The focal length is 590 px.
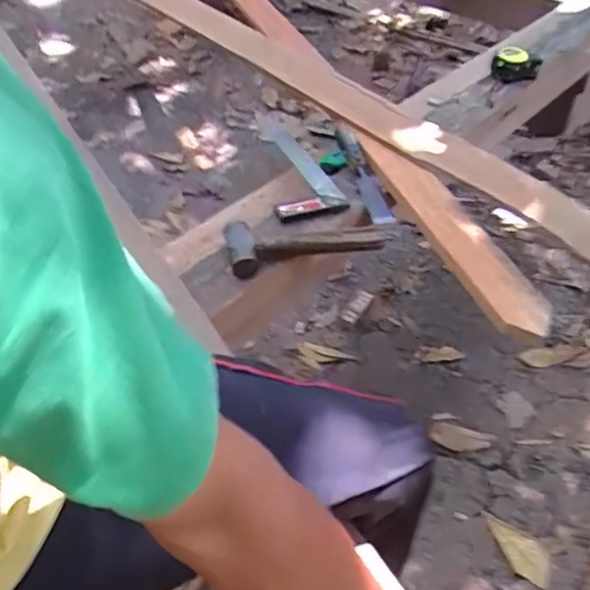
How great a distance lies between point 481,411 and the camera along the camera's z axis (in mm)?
1264

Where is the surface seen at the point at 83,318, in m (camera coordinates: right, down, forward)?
(-0.083, 0.009, 0.230)

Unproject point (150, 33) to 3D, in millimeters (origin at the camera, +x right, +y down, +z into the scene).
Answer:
(-645, -1170, 2618)

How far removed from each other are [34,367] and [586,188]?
1.892 metres

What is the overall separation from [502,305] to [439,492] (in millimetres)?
475

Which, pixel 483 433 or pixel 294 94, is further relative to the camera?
pixel 294 94

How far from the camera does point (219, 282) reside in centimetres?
89.2

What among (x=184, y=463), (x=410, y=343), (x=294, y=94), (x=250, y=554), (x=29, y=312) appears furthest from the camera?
(x=294, y=94)

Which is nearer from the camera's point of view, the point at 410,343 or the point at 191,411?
the point at 191,411

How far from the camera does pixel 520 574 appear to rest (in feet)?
3.331

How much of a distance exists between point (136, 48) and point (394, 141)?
6.406 ft

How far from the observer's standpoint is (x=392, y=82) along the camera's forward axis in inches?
103.61

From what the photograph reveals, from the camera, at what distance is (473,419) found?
4.079ft

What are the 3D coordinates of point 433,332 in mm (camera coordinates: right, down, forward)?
(344, 93, 1456)

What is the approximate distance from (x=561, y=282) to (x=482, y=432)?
0.560m

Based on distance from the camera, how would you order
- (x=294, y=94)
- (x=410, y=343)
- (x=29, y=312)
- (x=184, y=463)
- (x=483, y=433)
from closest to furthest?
(x=29, y=312) → (x=184, y=463) → (x=483, y=433) → (x=410, y=343) → (x=294, y=94)

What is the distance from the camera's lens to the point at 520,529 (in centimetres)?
106.6

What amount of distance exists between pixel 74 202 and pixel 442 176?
86.7 cm

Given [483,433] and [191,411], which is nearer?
[191,411]

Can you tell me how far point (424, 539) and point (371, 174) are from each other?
0.651m

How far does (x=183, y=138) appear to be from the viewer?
2.070 m

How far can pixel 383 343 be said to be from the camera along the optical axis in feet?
4.546

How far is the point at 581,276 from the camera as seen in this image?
1.525 meters
